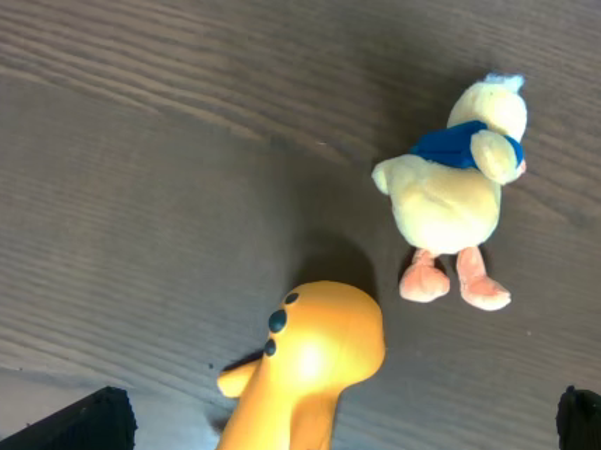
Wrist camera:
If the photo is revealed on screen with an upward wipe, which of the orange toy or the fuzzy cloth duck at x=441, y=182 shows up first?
the orange toy
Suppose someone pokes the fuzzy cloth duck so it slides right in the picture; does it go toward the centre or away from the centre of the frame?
away from the centre
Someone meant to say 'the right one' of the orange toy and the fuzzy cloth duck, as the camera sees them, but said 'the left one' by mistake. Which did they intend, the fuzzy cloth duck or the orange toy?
the fuzzy cloth duck
